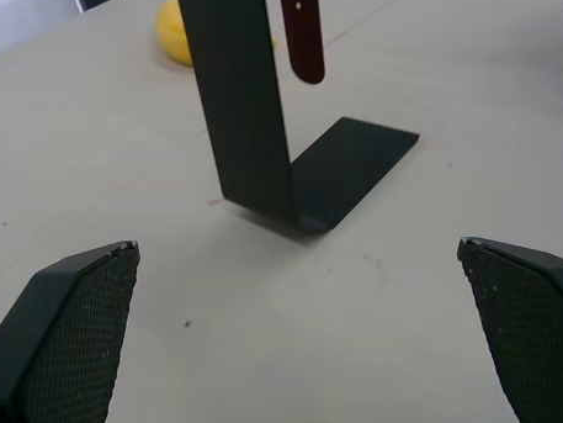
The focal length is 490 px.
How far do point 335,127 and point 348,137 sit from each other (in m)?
0.015

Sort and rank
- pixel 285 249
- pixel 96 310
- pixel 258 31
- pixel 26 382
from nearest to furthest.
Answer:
pixel 26 382, pixel 96 310, pixel 258 31, pixel 285 249

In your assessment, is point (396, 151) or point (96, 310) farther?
point (396, 151)

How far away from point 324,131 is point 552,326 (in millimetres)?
247

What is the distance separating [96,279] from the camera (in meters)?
0.079

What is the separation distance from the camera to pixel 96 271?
0.262 ft

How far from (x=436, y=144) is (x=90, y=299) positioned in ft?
0.789

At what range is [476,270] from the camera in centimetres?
9.6

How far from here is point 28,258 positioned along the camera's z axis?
10.58 inches

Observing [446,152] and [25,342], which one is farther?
[446,152]

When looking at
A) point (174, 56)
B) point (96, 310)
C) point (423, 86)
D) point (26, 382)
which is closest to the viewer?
point (26, 382)

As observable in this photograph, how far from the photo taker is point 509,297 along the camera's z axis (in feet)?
0.281

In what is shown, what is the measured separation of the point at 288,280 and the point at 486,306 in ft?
0.440

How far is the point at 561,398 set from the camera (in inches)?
2.86

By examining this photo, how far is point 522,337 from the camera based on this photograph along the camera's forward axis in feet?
0.270

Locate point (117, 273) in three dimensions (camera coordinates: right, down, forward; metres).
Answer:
(-0.031, 0.012, 0.091)

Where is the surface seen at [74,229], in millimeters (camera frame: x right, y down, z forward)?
(-121, 11, 281)

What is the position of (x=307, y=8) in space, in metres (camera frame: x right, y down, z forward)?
(0.011, -0.089, 0.213)

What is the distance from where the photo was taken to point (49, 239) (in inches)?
10.95

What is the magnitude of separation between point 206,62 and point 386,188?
4.45 inches

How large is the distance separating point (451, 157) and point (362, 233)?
7.5 centimetres

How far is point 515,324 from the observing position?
84mm

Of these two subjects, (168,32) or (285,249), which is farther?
(168,32)
